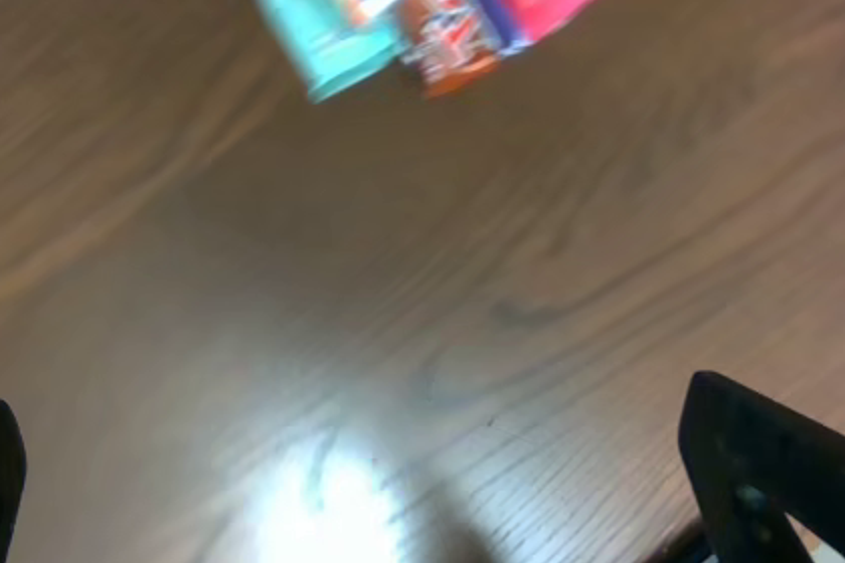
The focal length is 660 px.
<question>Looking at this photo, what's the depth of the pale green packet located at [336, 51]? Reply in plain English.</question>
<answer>The depth is 389 millimetres.</answer>
